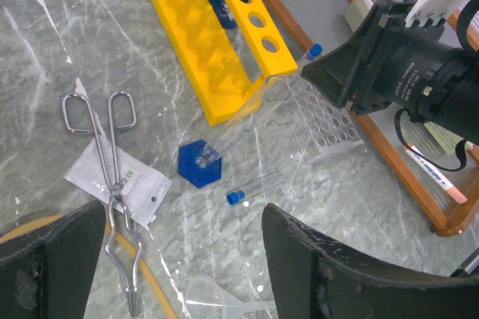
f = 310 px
| the capped tube seen at (237,197) left-right relation to gripper | right |
| distance camera to the white packet seen at (147,195) (mm) | 325 |
| left/right shift for the white packet seen at (147,195) (mm; count right as positive) | -46 |
| the capped tube seen at (237,197) forward distance from tips along the gripper's axis (mm) | 120 |
